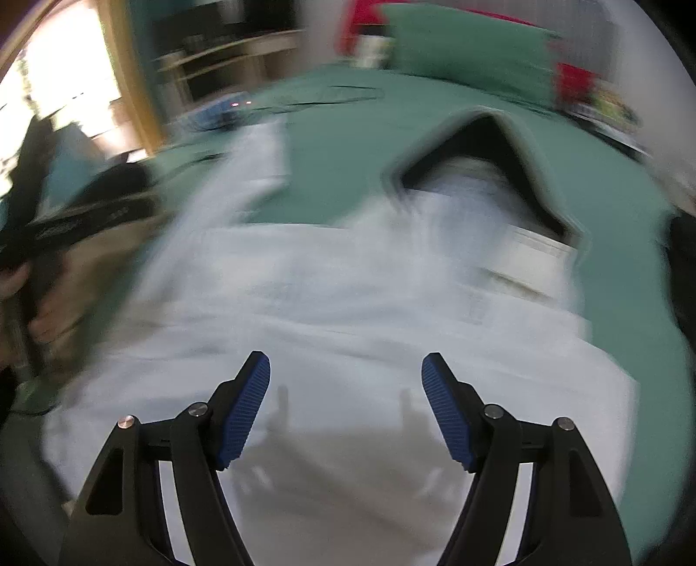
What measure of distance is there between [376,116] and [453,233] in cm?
40.3

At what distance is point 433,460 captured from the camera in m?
0.14

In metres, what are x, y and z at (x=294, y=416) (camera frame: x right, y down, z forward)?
(-0.035, 0.083, 0.158)

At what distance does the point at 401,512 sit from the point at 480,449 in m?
0.10

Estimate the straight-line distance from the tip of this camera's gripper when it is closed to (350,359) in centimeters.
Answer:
5.1

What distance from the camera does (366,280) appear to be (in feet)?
0.70

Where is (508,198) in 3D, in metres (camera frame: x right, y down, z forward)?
(0.188, -0.106, 0.260)

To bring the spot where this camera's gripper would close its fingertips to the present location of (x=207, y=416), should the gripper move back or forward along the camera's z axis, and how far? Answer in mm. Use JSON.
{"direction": "back", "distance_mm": 59}

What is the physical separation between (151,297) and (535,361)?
1.152 ft

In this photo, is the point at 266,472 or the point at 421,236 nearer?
the point at 266,472

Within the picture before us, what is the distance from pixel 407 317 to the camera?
0.635 ft

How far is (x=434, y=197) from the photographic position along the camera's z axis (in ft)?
0.84

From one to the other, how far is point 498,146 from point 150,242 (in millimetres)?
420

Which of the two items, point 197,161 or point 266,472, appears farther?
point 197,161

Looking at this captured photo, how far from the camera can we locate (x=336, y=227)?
0.28 metres

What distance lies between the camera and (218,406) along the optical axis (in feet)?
0.25

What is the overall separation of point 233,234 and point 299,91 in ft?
2.36

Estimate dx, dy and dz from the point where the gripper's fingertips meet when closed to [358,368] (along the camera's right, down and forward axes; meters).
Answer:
(0.006, 0.017, 0.046)

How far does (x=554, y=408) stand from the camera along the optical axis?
13.9 centimetres

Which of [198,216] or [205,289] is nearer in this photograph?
[205,289]

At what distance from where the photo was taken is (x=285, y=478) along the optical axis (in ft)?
0.45

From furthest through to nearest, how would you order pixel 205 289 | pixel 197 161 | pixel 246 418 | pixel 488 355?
pixel 197 161
pixel 205 289
pixel 488 355
pixel 246 418

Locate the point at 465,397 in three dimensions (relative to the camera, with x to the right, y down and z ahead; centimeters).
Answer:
(4.1, 3.8, 8.3)

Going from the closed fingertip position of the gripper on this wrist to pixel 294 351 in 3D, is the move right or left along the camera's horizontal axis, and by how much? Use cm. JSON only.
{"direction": "left", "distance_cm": 3.9}

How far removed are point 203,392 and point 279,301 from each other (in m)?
0.10

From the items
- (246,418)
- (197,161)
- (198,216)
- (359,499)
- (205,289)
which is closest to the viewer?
(246,418)

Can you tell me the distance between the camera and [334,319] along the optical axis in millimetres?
196
